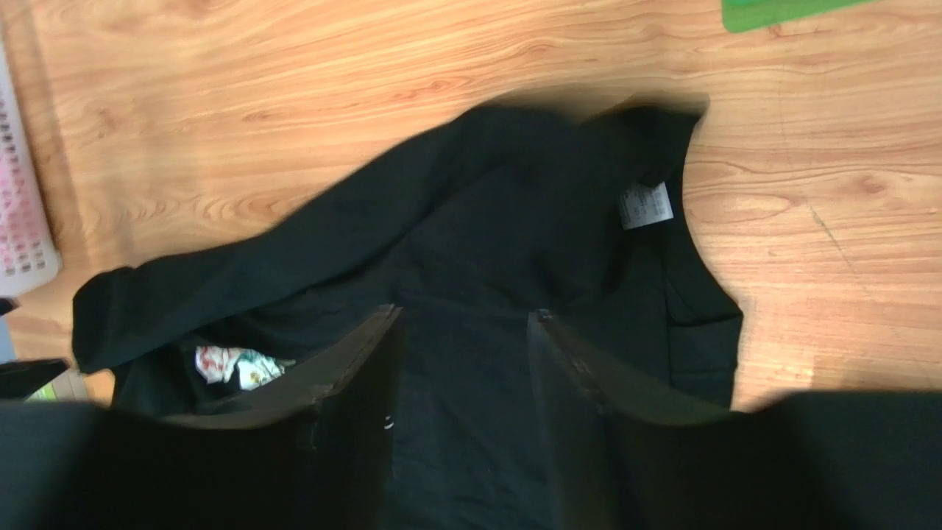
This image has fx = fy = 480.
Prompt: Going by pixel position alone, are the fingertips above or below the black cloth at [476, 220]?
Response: below

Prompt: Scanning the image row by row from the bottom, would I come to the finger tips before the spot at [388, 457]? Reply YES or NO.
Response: NO

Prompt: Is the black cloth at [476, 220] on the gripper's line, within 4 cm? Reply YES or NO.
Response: NO

